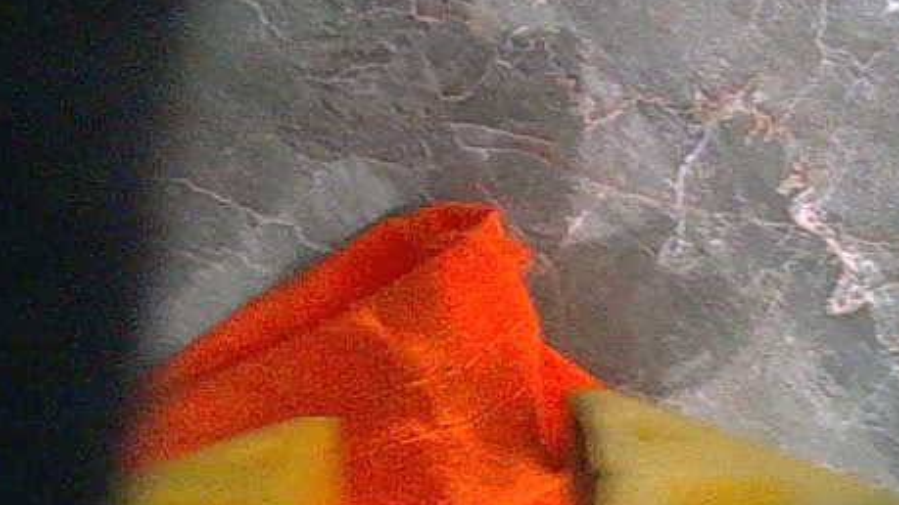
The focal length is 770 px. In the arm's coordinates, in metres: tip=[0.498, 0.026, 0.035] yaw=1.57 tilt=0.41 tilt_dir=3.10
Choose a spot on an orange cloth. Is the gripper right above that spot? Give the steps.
Orange cloth: at (412, 333)
Going straight down, the gripper lands at: (450, 414)
Error right in the image ≈ -0.005 m
Error up in the image ≈ 0.011 m
Image right, in the arm's axes = (cos(yaw), sin(yaw)) = (cos(1.57), sin(1.57)) = (0.001, 1.000)
Image up, in the arm's axes = (-sin(yaw), cos(yaw)) = (-1.000, 0.001)
Move = error right × image right + error up × image up = -0.005 × (0.001, 1.000) + 0.011 × (-1.000, 0.001) = (-0.011, -0.005) m
Target = tip + move = (0.498, 0.026) + (-0.011, -0.005) = (0.487, 0.021) m
Length of the move = √((-0.011)² + (-0.005)²) = 0.012 m
Lined up (within 0.02 m)? 0.012 < 0.02, so yes
